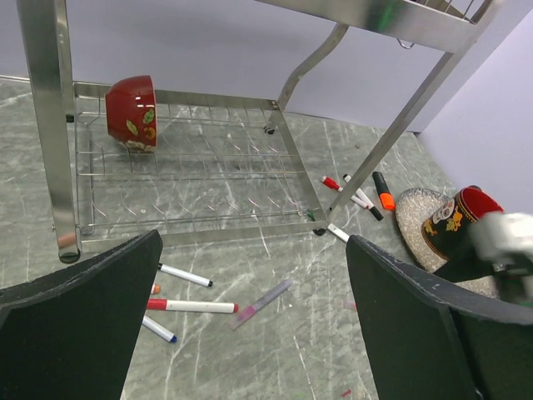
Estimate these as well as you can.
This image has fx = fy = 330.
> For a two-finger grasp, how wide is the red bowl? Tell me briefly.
Looks like 69mm.
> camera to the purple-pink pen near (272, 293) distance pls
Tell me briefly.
Depth: 464mm.
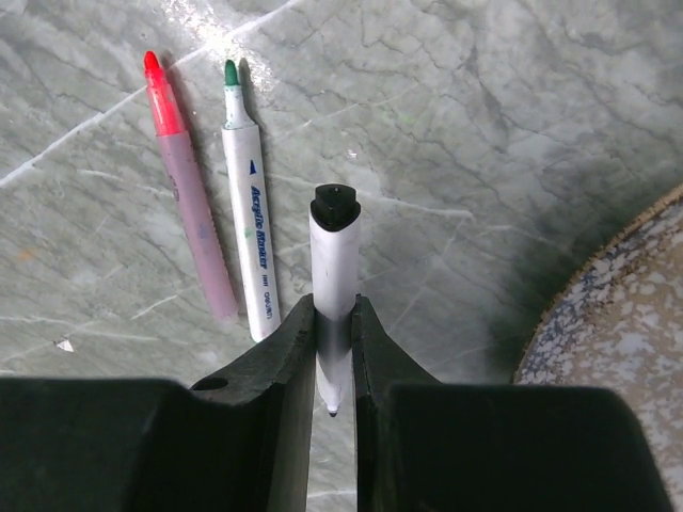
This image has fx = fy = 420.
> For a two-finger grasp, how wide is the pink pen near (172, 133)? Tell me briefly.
Looks like 10mm.
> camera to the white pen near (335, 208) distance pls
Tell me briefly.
Depth: 103mm.
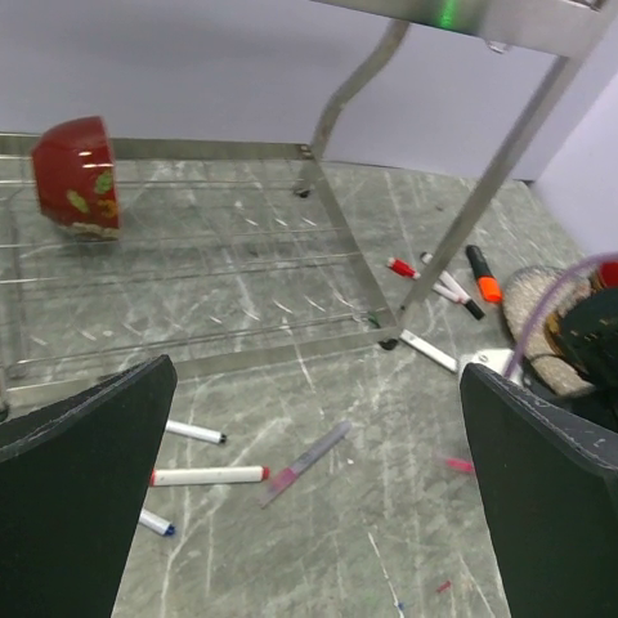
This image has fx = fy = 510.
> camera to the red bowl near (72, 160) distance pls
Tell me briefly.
Depth: 425mm.
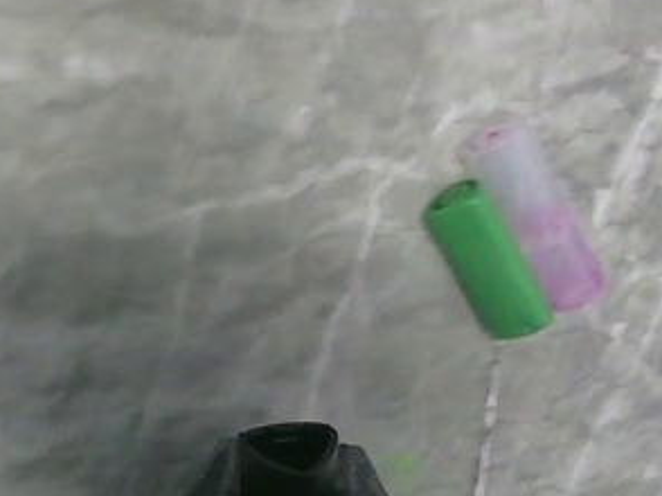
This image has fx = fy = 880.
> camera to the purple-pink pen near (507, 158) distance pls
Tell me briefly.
Depth: 161mm.
